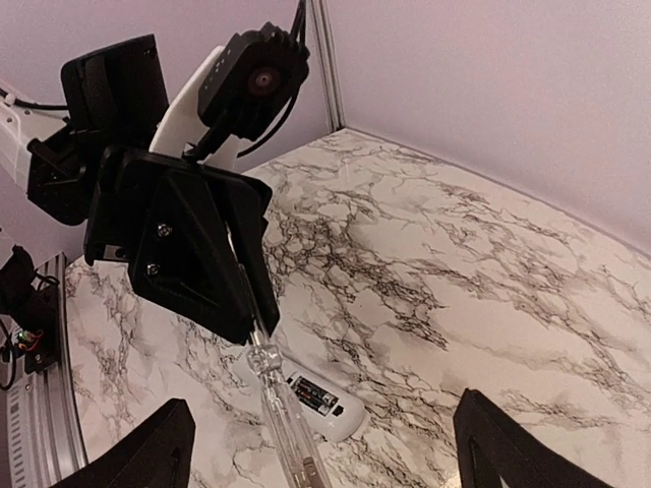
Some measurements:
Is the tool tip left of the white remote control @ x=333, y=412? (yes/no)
Yes.
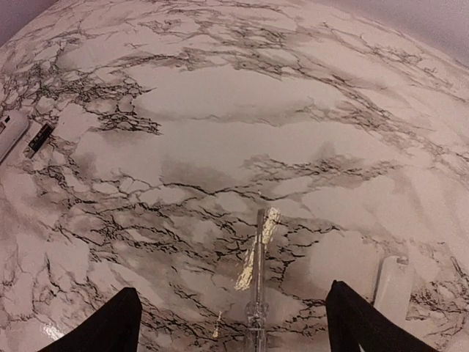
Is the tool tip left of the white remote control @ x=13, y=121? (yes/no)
No.
